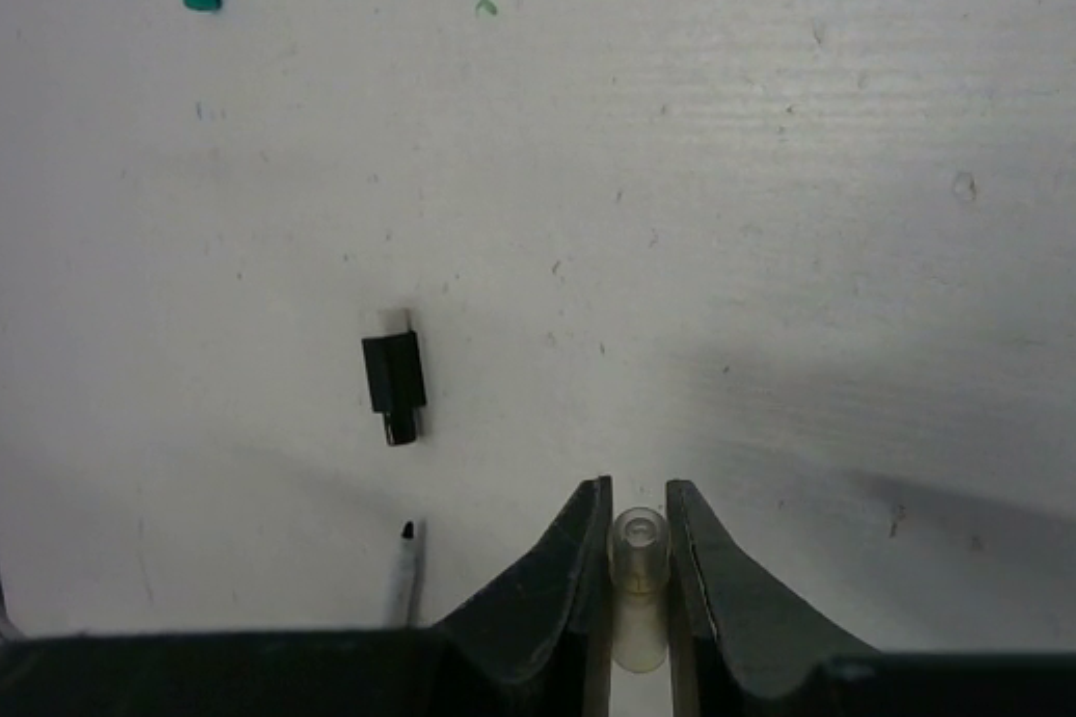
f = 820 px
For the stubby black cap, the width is 1.5 cm.
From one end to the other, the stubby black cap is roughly 3.2 cm.
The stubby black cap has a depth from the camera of 23.9 cm.
